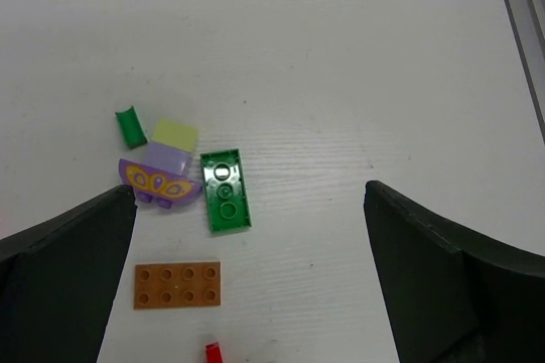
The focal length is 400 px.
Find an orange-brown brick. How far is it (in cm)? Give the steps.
Position in the image: (165, 285)
Endpoints: (135, 287), (220, 283)
Size in pixels = √((220 − 135)² + (287 − 283)²) = 85 px
Actual size ≈ 6.2 cm
Distance = focal length × actual size ÷ size in pixels = 400 × 6.2 ÷ 85 = 29.2 cm
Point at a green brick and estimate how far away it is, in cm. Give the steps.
Position in the image: (174, 134)
Endpoints: (155, 128), (195, 141)
Size in pixels = √((195 − 155)² + (141 − 128)²) = 42 px
Actual size ≈ 3.2 cm
Distance = focal length × actual size ÷ size in pixels = 400 × 3.2 ÷ 42 = 30.5 cm
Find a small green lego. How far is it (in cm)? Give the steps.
Position in the image: (228, 212)
Endpoints: (219, 151), (231, 230)
Size in pixels = √((231 − 219)² + (230 − 151)²) = 80 px
Actual size ≈ 6.4 cm
Distance = focal length × actual size ÷ size in pixels = 400 × 6.4 ÷ 80 = 32.0 cm
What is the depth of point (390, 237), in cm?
11.7
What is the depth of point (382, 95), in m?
0.370
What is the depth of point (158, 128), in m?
0.303
